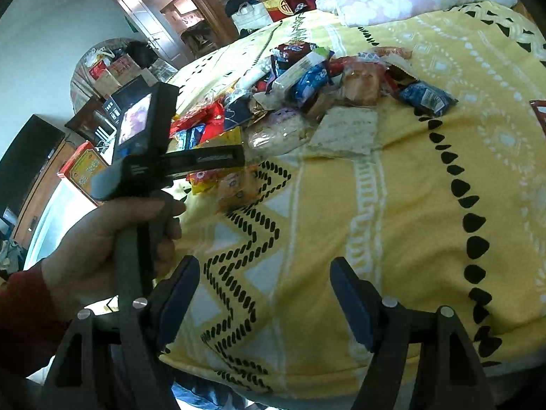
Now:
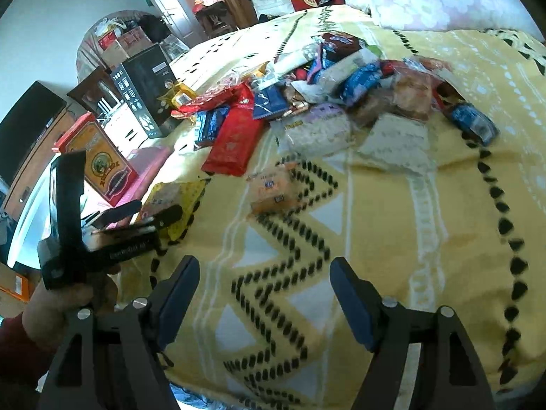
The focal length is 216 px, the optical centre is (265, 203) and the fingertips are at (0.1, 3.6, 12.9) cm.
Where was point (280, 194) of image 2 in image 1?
[240, 190]
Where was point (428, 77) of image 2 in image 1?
[374, 65]
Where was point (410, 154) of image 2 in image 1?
[356, 138]
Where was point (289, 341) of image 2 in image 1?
[243, 306]
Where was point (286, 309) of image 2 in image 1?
[243, 281]
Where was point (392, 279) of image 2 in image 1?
[332, 249]
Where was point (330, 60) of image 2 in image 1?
[282, 69]
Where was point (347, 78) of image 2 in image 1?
[296, 83]
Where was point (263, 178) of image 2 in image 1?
[228, 179]
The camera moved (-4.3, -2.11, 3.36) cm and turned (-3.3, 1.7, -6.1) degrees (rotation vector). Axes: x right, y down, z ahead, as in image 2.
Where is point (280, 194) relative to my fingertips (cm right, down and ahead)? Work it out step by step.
In image 1: (240, 190)
Lens distortion: small
Corrected for the turn = (240, 190) rotated by (3.3, -1.7, 6.1) degrees = (236, 174)
Disparity in x = 236 - 280 = -44 px
Pixels from centre = 236 - 265 = -29 px
Depth = (focal length * move right - pixels from centre * move ahead) / disparity = (216 * (-4.3) - (-29) * 3.36) / (-44) = (-928.8 - (-97.44)) / (-44) = -831.36 / (-44) = 18.9 cm
Right of the camera = (x - centre x) * depth / focal length = (280 - 265) * 18.9 / 216 = 1.3 cm
Down from the camera = (y - centre y) * depth / focal length = (194 - 203) * 18.9 / 216 = -0.8 cm
Offset = (right, down, depth) - fingertips = (1.3, -0.8, 18.9) - (0.1, 3.6, 12.9) = (1.2, -4.4, 6.0) cm
If I closed now, would that point be between the fingertips? no
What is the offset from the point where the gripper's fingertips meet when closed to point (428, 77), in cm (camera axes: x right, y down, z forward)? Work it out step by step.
In image 1: (374, 65)
Lens distortion: too large to triangulate
Depth by eye: about 16.6 cm
Right of the camera: about 19.3 cm
Down from the camera: about -14.9 cm
Offset = (right, down, depth) - fingertips = (19.3, -14.9, 16.6) - (0.1, 3.6, 12.9) = (19.2, -18.5, 3.7) cm
If I closed now, would that point be between the fingertips? no
